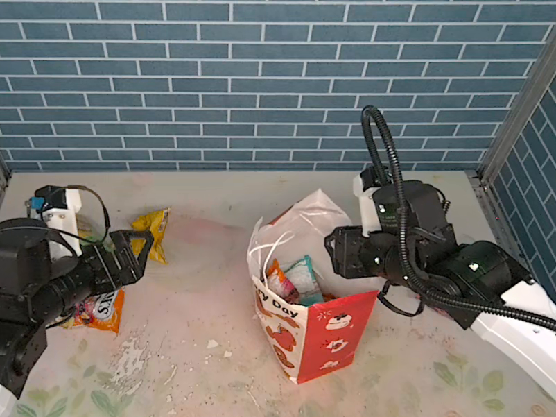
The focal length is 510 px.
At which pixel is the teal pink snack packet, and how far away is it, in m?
(299, 282), 0.968 m
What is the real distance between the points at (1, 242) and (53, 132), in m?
0.75
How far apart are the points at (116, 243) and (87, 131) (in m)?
0.65
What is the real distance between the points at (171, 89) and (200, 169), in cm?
24.3
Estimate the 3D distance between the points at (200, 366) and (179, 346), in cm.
5.6
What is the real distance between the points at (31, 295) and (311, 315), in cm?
38.3
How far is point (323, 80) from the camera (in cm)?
108.7
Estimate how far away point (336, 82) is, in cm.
108.9
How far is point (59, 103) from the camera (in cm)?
113.7
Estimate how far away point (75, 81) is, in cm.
109.2
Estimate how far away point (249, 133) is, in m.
1.20
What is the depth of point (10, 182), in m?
1.25
